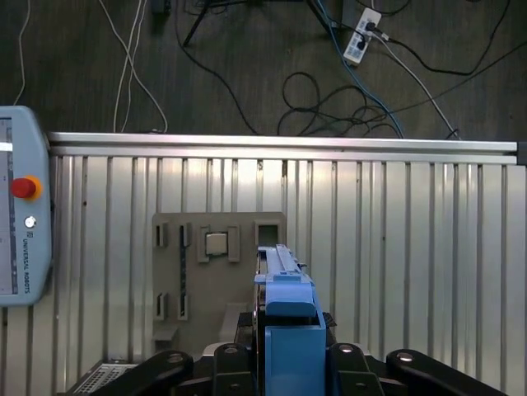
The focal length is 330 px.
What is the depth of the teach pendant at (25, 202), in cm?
48.9
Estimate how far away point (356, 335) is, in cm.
52.1
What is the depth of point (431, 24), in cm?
139.4
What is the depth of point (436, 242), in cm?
52.7
